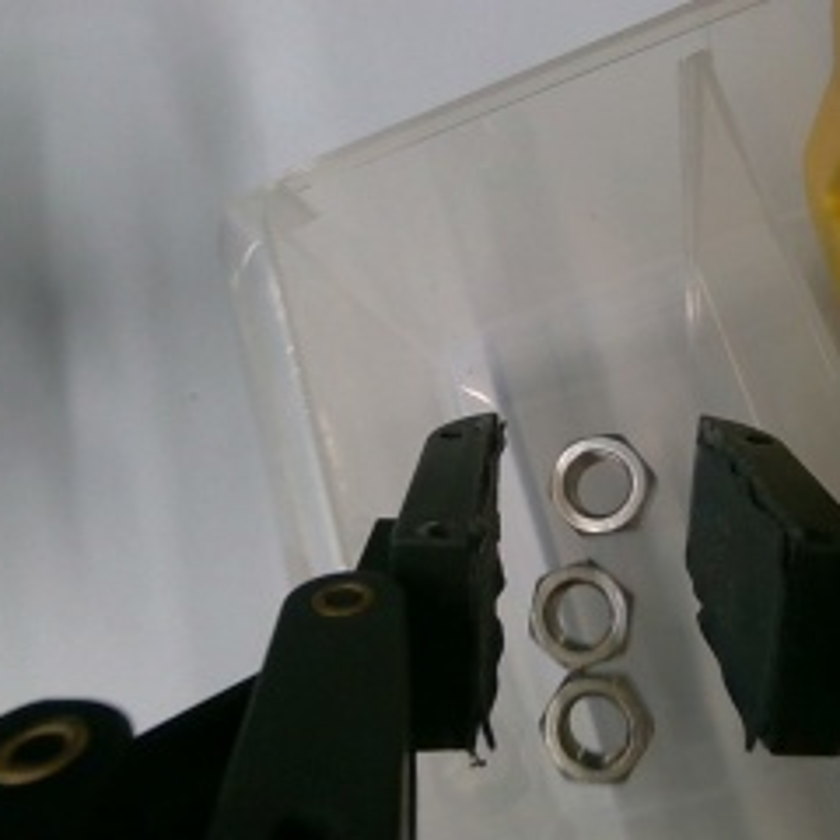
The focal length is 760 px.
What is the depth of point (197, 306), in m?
0.23
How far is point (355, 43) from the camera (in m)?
0.24
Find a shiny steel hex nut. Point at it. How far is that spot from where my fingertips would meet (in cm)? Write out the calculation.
Where the fingertips would meet: at (580, 464), depth: about 11.2 cm
Shiny steel hex nut: at (600, 768), depth: about 14.9 cm
Ahead = object depth - fingertip depth = 14.9 - 11.2 = 3.7 cm
Right of the fingertips: about 0.7 cm
Down from the fingertips: about 6.2 cm
Total distance = sqrt(ahead^2 + right^2 + down^2) = sqrt(3.7^2 + 0.7^2 + 6.2^2) = 7.3 cm
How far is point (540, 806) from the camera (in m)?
0.18
